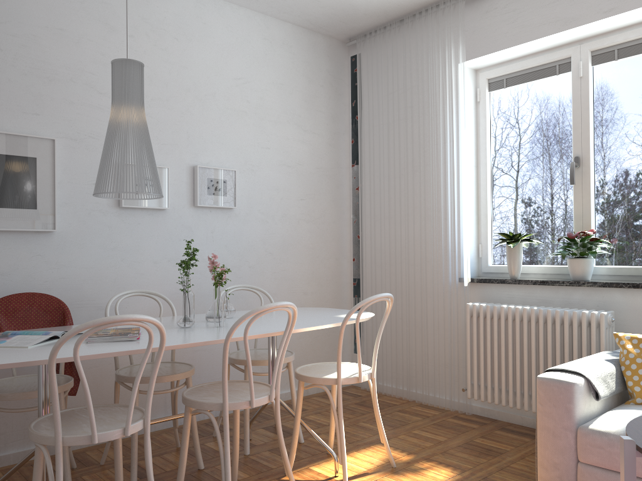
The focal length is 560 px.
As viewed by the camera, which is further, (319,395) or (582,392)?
(319,395)

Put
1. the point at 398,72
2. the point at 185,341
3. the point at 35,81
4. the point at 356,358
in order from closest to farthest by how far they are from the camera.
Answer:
the point at 185,341
the point at 35,81
the point at 398,72
the point at 356,358

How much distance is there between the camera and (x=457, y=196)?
3830 mm

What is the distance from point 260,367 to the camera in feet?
13.4

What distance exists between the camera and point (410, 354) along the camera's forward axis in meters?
4.14

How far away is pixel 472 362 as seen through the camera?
3637 mm

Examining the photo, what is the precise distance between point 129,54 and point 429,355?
9.35 ft

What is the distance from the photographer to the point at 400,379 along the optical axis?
13.9 ft

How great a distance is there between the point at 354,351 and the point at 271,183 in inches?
62.9

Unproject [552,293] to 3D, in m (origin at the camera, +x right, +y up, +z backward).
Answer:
(1.42, -0.27, -3.42)

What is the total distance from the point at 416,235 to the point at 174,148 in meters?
1.82

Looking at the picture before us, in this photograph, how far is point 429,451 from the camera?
3102 millimetres

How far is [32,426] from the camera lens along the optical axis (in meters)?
1.95

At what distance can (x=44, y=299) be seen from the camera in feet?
9.50

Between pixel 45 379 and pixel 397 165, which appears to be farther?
pixel 397 165

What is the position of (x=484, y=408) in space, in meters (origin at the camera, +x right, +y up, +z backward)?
(1.11, -1.07, -3.76)

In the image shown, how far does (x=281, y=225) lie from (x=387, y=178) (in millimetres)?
901

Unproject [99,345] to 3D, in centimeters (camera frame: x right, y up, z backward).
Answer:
(-84, -36, -211)

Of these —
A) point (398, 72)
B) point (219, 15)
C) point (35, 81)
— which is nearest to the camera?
point (35, 81)

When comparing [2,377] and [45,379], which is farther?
[2,377]

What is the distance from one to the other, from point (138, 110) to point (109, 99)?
3.72ft

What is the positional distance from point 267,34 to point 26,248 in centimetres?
231

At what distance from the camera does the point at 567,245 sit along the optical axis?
345cm
